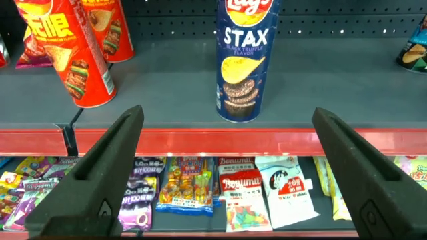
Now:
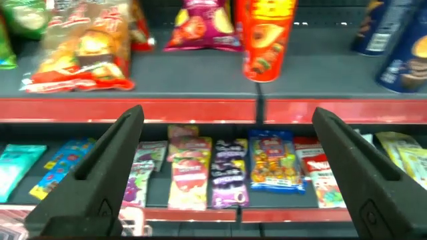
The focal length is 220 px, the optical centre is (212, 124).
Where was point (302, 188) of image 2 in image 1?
[210, 209]
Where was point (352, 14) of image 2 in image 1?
hidden
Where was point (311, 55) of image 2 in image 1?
[173, 71]
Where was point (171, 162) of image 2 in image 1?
hidden
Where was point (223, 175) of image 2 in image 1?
[132, 194]
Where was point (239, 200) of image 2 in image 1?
[141, 223]
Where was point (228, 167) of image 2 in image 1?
[140, 185]
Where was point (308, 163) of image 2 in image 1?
[223, 181]
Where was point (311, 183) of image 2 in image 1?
[224, 203]
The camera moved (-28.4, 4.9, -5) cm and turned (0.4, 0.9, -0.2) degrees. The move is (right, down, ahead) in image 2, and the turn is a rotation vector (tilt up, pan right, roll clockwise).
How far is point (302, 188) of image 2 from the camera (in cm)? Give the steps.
Match in image 1: (210, 209)
Lens distortion: small
Without the rotation = (210, 209) rotated by (-0.4, -0.9, 0.2) degrees = (206, 211)
Parallax in x = 206 - 302 = -96 px
Pixels from centre = 206 - 212 = -6 px
Depth = (focal length * move right - pixels from centre * move ahead) / parallax = (220 * (-28.4) - (-6) * (-5)) / (-96) = (-6248 - 30) / (-96) = -6278 / (-96) = 65.4 cm
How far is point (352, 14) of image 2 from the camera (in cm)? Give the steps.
Match in image 1: hidden, so can't triangulate
Depth by eye: about 53.7 cm
